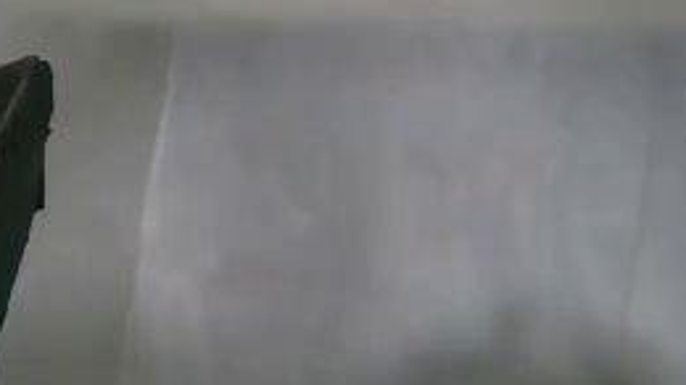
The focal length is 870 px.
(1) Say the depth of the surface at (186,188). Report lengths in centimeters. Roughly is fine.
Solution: ~102 cm
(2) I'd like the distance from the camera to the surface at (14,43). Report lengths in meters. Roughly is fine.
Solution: ~0.84 m
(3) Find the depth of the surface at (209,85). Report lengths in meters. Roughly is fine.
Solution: ~1.01 m
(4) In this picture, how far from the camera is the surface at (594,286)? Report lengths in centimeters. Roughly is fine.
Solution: ~72 cm
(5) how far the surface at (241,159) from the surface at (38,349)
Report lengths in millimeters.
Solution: ~294 mm
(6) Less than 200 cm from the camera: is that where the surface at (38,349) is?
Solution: yep
